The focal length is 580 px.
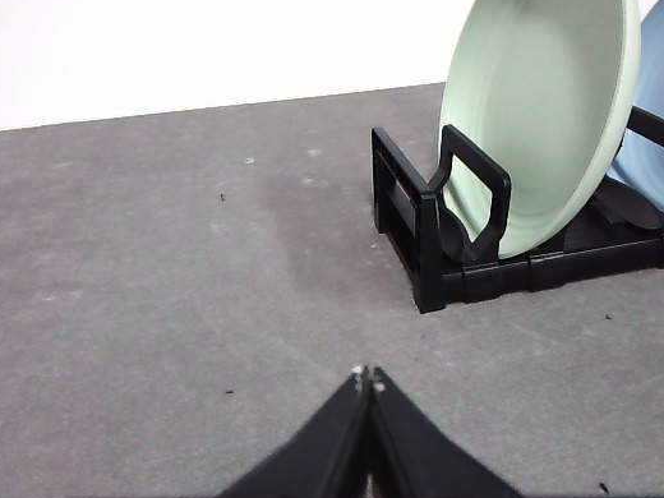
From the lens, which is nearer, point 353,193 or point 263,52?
point 353,193

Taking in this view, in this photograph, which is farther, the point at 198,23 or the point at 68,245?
the point at 198,23

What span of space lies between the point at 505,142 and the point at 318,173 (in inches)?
8.01

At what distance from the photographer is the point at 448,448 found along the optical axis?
0.09 meters

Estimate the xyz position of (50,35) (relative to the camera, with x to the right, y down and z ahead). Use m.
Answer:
(-0.318, -0.242, 0.691)

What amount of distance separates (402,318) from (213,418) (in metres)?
0.12

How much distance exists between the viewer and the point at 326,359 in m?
0.32

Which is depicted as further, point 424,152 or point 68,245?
point 424,152

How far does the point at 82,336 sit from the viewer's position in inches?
13.99

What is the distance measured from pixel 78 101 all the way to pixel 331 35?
12.51 inches

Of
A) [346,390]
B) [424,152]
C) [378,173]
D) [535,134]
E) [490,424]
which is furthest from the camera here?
[424,152]

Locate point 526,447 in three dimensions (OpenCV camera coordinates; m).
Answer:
(0.088, 0.090, 0.256)

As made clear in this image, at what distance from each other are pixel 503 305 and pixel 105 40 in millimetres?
580

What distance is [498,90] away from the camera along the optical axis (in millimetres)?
409

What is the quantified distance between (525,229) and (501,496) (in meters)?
0.28

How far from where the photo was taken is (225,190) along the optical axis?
1.736ft

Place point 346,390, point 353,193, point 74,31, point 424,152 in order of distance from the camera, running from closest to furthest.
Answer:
point 346,390
point 353,193
point 424,152
point 74,31

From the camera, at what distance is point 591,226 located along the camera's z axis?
403 mm

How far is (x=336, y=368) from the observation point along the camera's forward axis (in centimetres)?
31.2

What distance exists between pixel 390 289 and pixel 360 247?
60 mm

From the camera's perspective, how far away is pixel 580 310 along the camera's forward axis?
13.31 inches

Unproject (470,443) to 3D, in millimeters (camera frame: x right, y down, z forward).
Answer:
(64, 90, 261)

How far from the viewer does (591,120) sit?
12.08 inches
